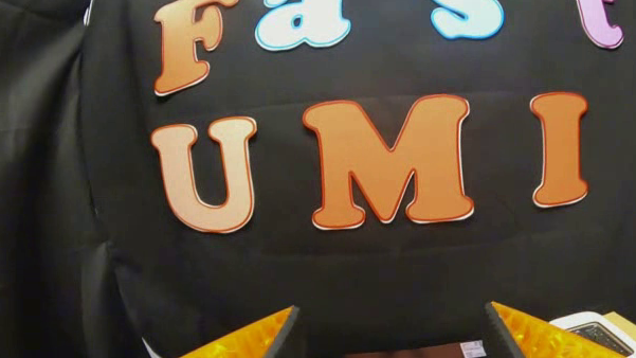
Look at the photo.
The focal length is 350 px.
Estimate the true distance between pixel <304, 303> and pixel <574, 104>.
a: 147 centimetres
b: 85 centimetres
b: 85 centimetres
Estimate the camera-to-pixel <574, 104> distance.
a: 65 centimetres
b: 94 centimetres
a: 65 centimetres
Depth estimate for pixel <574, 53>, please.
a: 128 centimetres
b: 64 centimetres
b: 64 centimetres
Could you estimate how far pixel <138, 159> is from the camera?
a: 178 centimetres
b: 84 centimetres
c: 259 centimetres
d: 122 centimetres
b: 84 centimetres
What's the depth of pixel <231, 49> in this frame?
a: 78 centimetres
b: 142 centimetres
a: 78 centimetres
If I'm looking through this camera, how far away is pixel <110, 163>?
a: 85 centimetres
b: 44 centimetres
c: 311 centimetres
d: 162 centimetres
a: 85 centimetres
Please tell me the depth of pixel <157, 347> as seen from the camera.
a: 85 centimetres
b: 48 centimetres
a: 85 centimetres
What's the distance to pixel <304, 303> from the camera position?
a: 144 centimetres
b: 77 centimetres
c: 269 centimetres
b: 77 centimetres
